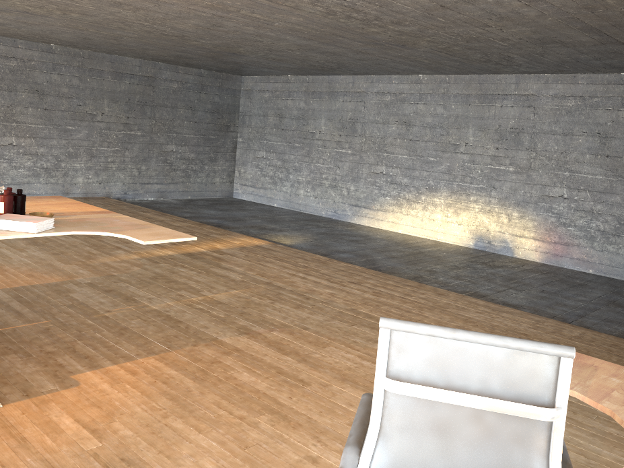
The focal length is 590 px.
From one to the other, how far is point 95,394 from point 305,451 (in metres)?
1.16

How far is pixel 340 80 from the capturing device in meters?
10.5

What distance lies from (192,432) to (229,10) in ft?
12.9

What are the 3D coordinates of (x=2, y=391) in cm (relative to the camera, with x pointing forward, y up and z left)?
(309, -80, 158)

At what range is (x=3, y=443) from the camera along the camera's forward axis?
2631mm

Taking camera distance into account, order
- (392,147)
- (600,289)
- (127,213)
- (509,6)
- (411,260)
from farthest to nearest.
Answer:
(392,147)
(127,213)
(411,260)
(600,289)
(509,6)

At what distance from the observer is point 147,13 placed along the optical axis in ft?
19.2

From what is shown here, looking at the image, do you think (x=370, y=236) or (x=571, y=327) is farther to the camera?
(x=370, y=236)

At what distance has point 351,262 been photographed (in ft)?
23.9

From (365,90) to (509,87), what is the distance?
2611mm

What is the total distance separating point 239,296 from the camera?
202 inches

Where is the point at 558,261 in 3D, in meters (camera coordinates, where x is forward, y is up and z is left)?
(8.20, -0.37, -3.35)

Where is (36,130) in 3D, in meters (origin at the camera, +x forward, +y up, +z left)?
(9.46, 1.67, 4.47)

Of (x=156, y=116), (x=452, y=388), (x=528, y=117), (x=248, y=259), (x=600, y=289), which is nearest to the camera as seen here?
(x=452, y=388)

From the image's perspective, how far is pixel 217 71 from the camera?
11615 millimetres

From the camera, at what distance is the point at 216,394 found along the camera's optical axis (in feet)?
10.7

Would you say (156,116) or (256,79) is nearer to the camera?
(156,116)

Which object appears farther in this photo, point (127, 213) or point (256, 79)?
point (256, 79)

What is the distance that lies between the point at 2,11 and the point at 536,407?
706cm

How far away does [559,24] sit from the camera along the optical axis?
488 cm

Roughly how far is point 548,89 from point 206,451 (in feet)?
23.5

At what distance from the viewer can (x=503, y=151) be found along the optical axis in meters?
8.59

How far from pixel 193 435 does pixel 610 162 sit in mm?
6757
